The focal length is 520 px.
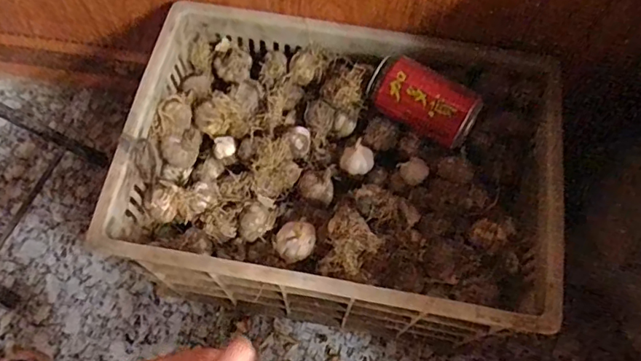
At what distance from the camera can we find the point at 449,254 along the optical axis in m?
0.522

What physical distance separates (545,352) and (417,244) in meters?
0.281

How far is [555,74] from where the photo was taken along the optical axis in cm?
55.1

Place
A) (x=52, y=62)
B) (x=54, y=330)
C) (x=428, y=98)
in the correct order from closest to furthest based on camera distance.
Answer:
(x=428, y=98)
(x=54, y=330)
(x=52, y=62)

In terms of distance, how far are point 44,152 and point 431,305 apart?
60.8 cm

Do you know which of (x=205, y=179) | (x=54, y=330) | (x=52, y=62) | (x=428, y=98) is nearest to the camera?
(x=428, y=98)

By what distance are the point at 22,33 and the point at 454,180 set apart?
600 millimetres

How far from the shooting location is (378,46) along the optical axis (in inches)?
23.76

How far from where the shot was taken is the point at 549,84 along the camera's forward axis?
555 mm

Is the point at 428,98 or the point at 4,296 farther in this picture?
the point at 4,296

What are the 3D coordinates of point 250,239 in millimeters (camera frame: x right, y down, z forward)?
(-74, 62, 552)

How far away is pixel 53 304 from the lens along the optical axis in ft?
2.260

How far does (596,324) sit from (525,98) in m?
0.331

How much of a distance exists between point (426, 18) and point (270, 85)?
19.2 cm

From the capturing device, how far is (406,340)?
68.0 centimetres

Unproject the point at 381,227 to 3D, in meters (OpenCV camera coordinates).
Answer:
(0.064, 0.050, 0.549)

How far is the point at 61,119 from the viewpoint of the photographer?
2.613 feet

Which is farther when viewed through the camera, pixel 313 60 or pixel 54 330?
pixel 54 330

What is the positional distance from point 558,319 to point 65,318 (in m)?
0.590

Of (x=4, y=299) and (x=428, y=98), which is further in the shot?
(x=4, y=299)

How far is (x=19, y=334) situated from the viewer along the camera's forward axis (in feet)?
2.204

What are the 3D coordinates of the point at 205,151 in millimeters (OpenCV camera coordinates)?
(-135, -34, 612)

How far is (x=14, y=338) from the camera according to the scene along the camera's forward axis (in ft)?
2.195
